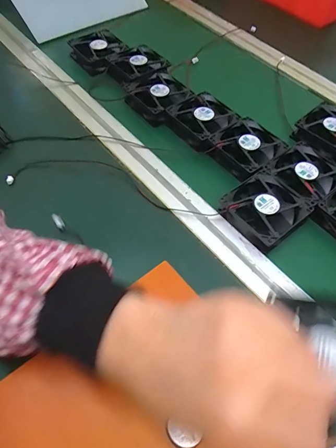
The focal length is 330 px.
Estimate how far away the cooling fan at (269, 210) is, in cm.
38.9
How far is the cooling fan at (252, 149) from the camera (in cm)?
44.1
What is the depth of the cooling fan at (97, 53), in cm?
56.2
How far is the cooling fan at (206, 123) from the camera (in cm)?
46.7
